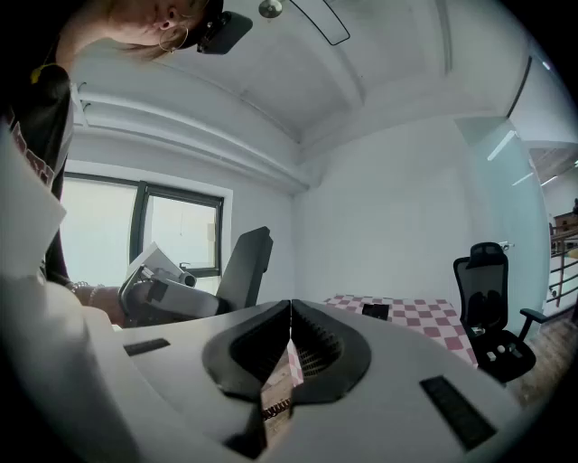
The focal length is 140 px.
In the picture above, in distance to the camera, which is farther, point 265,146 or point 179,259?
point 265,146

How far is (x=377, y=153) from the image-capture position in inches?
51.60

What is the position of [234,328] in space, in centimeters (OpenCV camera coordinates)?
(-2.9, 4.9, 5.7)

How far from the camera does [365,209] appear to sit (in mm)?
1413

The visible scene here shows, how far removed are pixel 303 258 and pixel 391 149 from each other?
1794mm

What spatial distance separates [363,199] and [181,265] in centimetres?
211.0

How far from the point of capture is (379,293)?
124.7cm

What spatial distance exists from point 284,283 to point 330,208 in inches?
48.58

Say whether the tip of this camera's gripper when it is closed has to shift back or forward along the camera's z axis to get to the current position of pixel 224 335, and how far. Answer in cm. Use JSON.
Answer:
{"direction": "back", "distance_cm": 5.6}

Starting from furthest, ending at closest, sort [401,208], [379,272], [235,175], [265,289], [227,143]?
[265,289]
[235,175]
[379,272]
[401,208]
[227,143]

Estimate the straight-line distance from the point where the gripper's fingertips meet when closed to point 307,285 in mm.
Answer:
1960

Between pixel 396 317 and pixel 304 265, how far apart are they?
1.49 m

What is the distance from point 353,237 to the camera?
4.913ft

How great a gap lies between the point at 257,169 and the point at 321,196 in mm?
907

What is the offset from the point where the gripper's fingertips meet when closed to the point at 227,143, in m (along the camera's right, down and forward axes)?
(-0.553, -0.827, 0.902)

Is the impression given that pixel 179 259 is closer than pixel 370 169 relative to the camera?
Yes

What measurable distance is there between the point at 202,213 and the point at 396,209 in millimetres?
2099

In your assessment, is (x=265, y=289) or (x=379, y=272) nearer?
(x=379, y=272)

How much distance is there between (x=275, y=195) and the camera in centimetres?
192.0

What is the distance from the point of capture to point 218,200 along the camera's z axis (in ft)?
4.96

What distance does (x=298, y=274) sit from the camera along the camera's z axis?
2.04m

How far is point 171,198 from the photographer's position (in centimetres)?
113.1

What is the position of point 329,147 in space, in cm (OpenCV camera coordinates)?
(55.7, -123.8, 179.2)

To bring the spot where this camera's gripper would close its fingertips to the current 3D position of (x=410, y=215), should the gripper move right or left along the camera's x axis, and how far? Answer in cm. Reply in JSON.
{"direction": "right", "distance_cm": 117.6}

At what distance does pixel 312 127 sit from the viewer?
81.29 inches

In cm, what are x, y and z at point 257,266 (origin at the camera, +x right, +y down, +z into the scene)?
(-3.1, 3.2, 12.3)

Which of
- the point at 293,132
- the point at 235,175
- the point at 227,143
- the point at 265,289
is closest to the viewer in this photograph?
the point at 227,143
